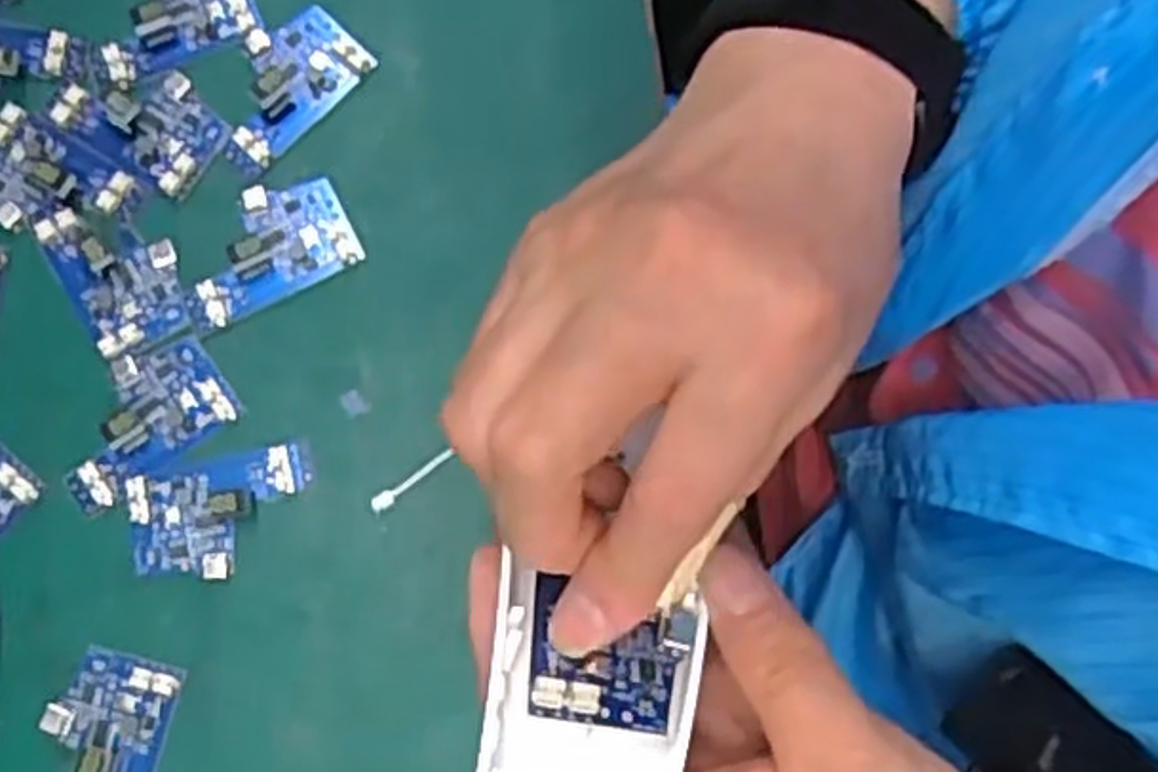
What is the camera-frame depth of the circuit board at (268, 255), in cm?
38.7
